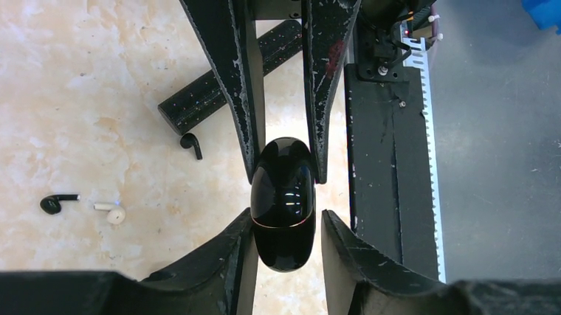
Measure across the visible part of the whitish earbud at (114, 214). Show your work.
True size ≈ 2.7 cm
Edge pixels: (103, 203), (122, 221)
Apparent size = √((122 − 103)² + (221 − 203)²) = 26 px
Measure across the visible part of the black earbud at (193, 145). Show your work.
True size ≈ 2.6 cm
Edge pixels: (182, 136), (201, 151)
Apparent size = √((201 − 182)² + (151 − 136)²) = 24 px
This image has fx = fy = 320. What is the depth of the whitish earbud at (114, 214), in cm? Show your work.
Distance = focal length × true size ÷ apparent size = 320 × 2.7 ÷ 26 = 33.2 cm
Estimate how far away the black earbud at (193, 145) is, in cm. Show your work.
Distance = focal length × true size ÷ apparent size = 320 × 2.6 ÷ 24 = 34.7 cm
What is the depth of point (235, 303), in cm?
8.5
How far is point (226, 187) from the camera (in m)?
0.359
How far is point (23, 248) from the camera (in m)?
0.297
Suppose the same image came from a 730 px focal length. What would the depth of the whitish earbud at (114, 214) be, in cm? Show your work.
Distance = focal length × true size ÷ apparent size = 730 × 2.7 ÷ 26 = 75.8 cm
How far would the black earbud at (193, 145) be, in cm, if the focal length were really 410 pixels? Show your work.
Distance = focal length × true size ÷ apparent size = 410 × 2.6 ÷ 24 = 44.4 cm
